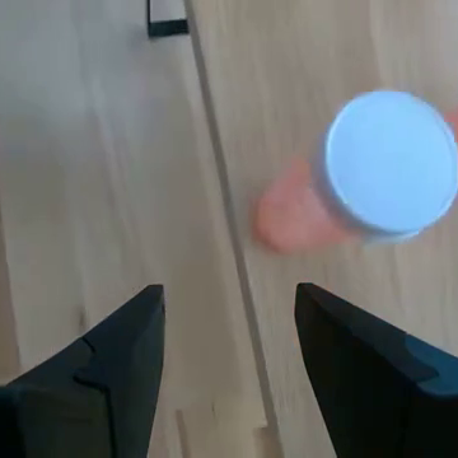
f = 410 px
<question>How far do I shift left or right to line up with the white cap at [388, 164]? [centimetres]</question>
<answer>right by 2.3</answer>
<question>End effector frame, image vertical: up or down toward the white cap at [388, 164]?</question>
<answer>up</answer>
